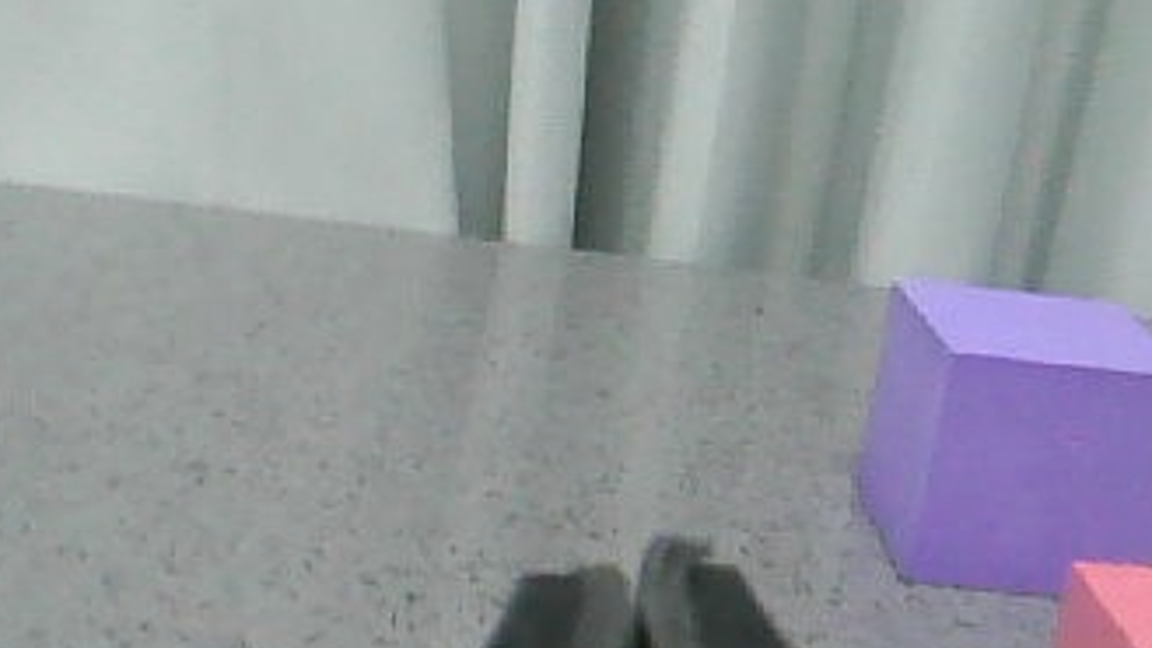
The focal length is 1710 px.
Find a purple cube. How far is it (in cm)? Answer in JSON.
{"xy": [1031, 415], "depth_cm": 40.0}
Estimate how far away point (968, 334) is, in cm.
40.9
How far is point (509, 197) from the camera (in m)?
0.672
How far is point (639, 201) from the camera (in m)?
0.688
